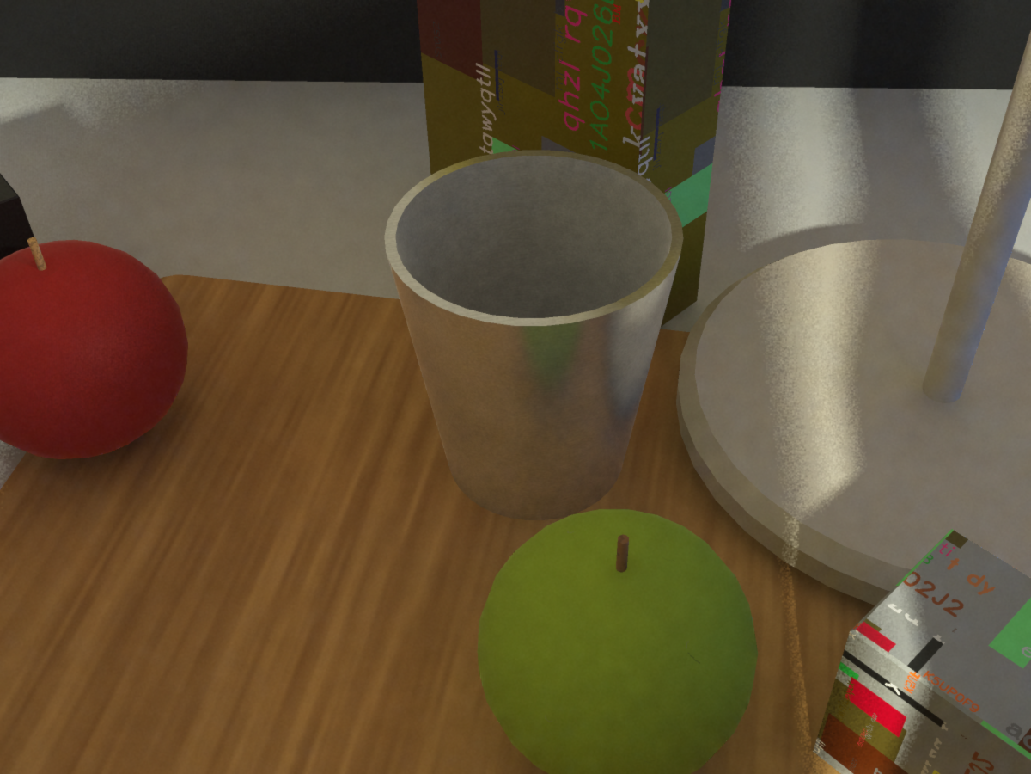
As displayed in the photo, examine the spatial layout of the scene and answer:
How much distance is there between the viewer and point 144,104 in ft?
1.78

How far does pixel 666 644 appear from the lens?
25.2 cm

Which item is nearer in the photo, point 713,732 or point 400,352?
point 713,732

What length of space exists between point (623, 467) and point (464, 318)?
4.03 inches

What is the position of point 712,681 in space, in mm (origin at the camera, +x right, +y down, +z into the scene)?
(43, 65, 255)

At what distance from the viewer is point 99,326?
13.27 inches

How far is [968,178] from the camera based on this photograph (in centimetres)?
48.5

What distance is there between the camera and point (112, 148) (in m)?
0.52

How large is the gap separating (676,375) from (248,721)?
182mm

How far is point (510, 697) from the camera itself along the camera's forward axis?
0.858 feet

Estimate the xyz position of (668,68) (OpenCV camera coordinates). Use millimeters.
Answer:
(45, -94, 341)

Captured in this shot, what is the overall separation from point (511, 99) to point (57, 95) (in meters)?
0.28

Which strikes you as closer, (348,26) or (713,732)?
(713,732)

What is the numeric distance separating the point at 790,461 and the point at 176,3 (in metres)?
0.36

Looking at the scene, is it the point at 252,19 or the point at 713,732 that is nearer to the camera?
the point at 713,732

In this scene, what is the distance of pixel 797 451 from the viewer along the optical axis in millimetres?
347

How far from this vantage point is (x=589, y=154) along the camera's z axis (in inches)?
14.51
